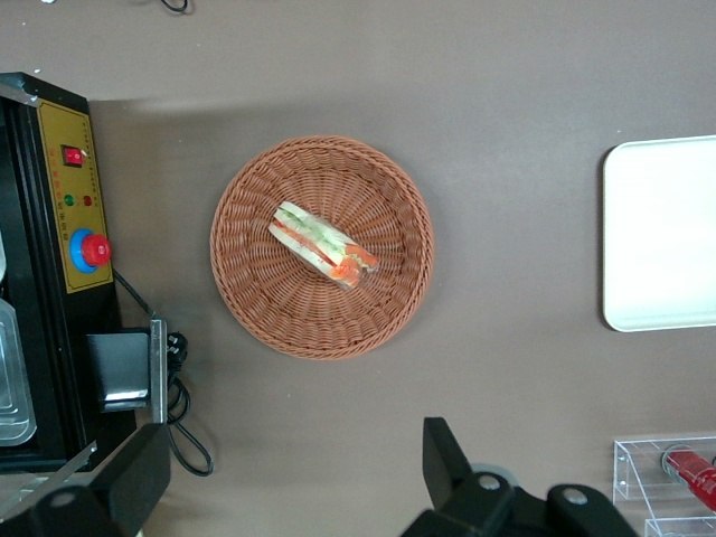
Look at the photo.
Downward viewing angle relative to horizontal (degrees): 82°
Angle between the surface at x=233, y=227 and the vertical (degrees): 34°
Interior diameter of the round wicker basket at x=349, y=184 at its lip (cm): 27.5 centimeters
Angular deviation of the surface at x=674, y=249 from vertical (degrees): 90°
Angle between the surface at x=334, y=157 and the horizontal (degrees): 60°
